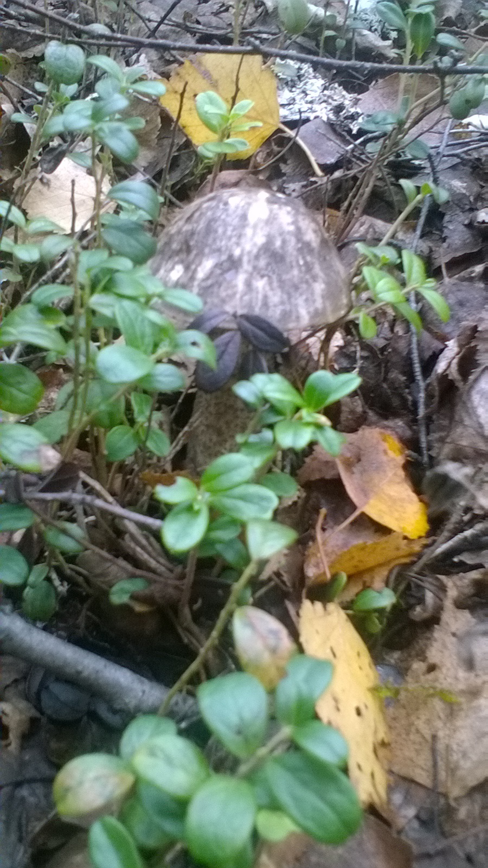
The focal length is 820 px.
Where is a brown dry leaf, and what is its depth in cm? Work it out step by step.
Pixel: (348, 695)
Opposite edges: (320, 603), (381, 806)
Apparent size = √((381 - 320)² + (806 - 603)²) = 212 px
Real size ≈ 5.9 cm
Depth = focal length · real size / apparent size = 820 · 5.9 / 212 = 22.8 cm
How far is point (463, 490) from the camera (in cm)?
28.5
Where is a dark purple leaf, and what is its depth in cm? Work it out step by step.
Pixel: (223, 363)
Opposite edges: (203, 390), (238, 332)
Apparent size = √((238 - 203)² + (390 - 332)²) = 68 px
Real size ≈ 2.0 cm
Depth = focal length · real size / apparent size = 820 · 2.0 / 68 = 24.1 cm
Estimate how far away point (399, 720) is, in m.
0.236
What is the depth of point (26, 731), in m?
0.236
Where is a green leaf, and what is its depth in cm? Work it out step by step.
Pixel: (315, 797)
Opposite edges: (273, 759), (353, 833)
Apparent size = √((353 - 273)² + (833 - 759)²) = 109 px
Real size ≈ 2.0 cm
Depth = focal length · real size / apparent size = 820 · 2.0 / 109 = 15.0 cm
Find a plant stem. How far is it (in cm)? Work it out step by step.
Pixel: (213, 633)
Opposite edges: (163, 714), (255, 561)
Apparent size = √((255 - 163)² + (714 - 561)²) = 179 px
Real size ≈ 3.9 cm
Depth = focal length · real size / apparent size = 820 · 3.9 / 179 = 17.9 cm
